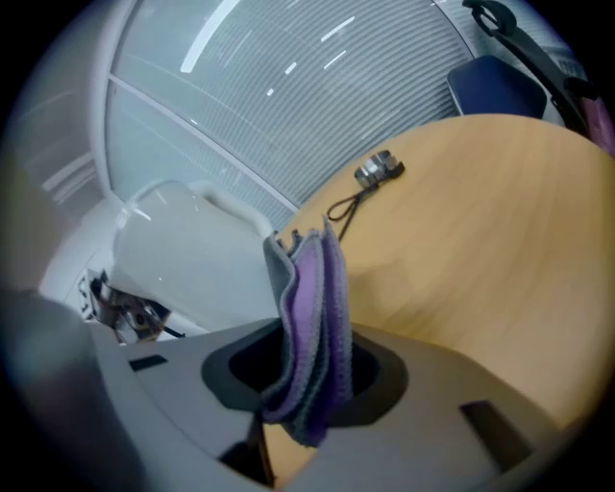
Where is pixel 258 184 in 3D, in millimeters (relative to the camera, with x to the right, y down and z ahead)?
(-249, -297, 669)

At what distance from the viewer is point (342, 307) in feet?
0.276

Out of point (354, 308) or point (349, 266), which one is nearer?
point (354, 308)

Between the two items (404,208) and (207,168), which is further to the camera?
(207,168)

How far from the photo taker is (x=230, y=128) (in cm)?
48.2

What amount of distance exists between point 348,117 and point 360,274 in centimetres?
56.8

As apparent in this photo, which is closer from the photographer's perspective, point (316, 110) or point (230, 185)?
point (316, 110)

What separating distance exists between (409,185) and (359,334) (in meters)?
0.253

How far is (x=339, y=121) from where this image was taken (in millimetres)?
442

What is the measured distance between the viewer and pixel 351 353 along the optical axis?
0.235 ft

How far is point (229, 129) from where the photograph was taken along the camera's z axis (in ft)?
1.588

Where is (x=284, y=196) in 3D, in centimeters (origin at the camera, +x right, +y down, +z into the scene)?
(-11.7, -24.3, 70.2)

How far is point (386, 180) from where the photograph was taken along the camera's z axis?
27.4 centimetres

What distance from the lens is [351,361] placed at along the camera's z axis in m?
0.070

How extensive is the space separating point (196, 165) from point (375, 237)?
901 millimetres

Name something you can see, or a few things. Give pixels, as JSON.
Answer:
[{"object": "cloth", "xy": [310, 317]}, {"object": "kettle", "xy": [188, 258]}]

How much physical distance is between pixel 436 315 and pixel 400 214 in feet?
0.499

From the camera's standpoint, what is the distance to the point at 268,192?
692 millimetres
